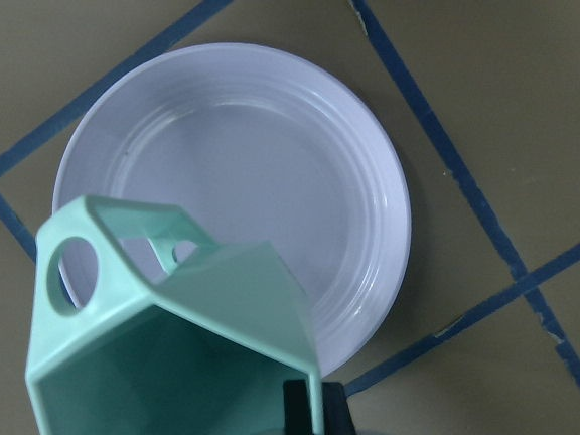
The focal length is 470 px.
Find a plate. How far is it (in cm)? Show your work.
Position in the image: (244, 135)
Edge pixels: (107, 91), (404, 270)
Size in pixels = √((404 − 107)² + (270 − 91)²) = 347 px
Real size ≈ 18.8 cm
Depth = focal length × real size / size in pixels = 470 × 18.8 / 347 = 25.5 cm
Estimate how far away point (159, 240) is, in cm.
24.0
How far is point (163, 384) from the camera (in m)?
0.190
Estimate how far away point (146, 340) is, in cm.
18.6
